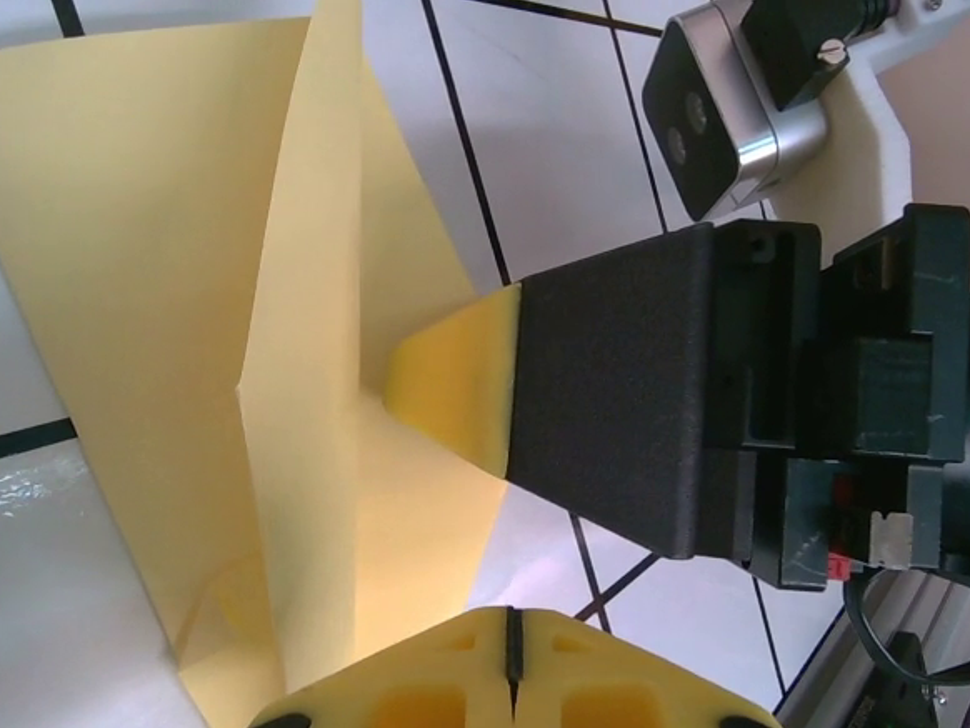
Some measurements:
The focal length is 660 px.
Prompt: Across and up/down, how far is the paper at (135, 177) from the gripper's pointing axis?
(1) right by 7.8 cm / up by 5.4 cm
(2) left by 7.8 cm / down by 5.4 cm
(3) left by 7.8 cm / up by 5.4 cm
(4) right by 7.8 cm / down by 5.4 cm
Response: 3

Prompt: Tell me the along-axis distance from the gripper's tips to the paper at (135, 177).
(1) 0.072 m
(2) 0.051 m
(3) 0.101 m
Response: 1

